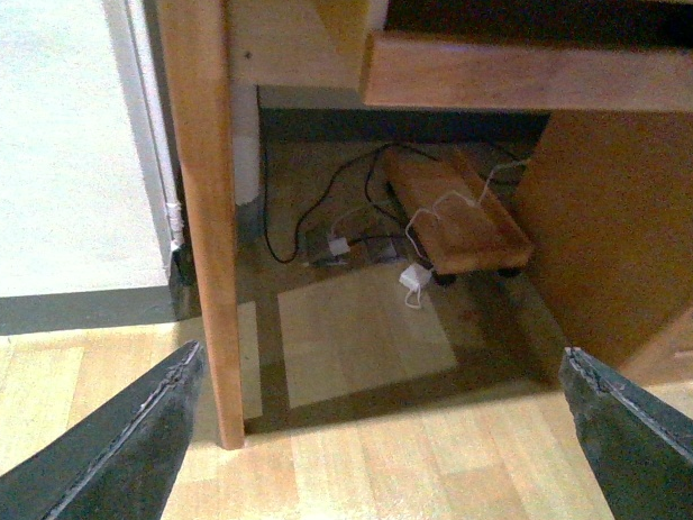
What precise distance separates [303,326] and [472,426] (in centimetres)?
38.8

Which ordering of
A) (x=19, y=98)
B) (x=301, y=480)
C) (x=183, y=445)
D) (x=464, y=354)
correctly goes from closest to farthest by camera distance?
(x=183, y=445)
(x=19, y=98)
(x=301, y=480)
(x=464, y=354)

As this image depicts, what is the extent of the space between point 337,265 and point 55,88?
2.229 ft

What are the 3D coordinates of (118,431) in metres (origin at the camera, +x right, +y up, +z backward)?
(-0.036, -0.027, -0.070)

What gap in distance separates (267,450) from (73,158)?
551 millimetres

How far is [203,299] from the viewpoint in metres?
0.472

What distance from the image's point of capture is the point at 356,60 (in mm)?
317

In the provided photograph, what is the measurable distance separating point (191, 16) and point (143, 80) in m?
0.440

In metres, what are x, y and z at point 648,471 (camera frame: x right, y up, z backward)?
(0.052, -0.037, -0.077)

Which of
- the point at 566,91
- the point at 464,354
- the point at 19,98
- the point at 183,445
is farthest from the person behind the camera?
the point at 464,354

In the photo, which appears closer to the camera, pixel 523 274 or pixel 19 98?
pixel 19 98

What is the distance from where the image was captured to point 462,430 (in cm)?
82.2

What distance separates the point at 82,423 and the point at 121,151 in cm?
67.6

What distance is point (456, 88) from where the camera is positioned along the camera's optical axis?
30.5 cm

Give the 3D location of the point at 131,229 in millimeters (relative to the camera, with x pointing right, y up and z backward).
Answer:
(-362, 51, -752)

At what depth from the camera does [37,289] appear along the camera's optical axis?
30.99 inches

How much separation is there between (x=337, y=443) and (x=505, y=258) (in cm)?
60.9

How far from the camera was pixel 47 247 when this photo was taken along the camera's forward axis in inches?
28.90

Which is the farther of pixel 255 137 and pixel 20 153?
pixel 255 137

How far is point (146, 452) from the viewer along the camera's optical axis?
0.249 feet

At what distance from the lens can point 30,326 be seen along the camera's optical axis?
0.844m

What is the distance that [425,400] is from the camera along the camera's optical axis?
860mm

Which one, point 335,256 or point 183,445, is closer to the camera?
point 183,445
